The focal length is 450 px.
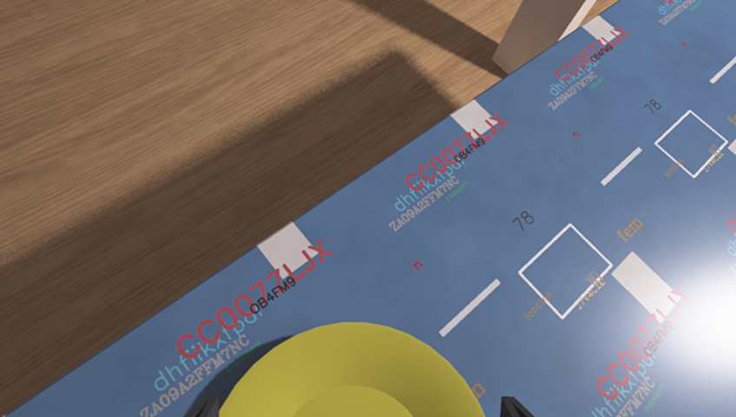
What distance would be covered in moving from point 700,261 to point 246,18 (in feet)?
4.88

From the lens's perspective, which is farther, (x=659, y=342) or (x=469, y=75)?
(x=469, y=75)

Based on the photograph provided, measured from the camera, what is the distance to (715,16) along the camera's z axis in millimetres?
512

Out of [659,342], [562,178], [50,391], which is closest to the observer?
[50,391]

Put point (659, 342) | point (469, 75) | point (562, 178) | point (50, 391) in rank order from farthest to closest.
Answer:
point (469, 75) → point (562, 178) → point (659, 342) → point (50, 391)

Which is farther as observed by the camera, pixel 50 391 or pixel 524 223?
pixel 524 223

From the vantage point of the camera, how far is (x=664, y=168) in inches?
15.96

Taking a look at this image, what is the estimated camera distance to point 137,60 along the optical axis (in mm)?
1375

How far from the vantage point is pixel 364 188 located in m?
0.35

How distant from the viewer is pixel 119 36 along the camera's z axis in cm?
140.4

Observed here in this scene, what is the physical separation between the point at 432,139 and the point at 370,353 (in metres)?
0.18

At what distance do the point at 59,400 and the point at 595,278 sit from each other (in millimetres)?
370

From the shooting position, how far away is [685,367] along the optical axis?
12.93 inches

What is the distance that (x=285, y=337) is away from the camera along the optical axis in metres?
0.30

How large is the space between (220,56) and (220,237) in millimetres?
612

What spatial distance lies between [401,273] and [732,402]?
0.25 m

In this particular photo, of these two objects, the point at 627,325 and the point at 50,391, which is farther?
the point at 627,325

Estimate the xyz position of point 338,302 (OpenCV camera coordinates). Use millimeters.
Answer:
(-21, 65, 312)

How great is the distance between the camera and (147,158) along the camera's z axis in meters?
1.24

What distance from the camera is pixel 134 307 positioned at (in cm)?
107.4

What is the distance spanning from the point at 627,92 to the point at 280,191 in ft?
3.14

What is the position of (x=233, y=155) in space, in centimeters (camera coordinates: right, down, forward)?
(-38.1, -14.9, 128.4)

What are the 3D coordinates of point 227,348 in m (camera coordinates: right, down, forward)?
(-0.090, 0.090, 0.289)
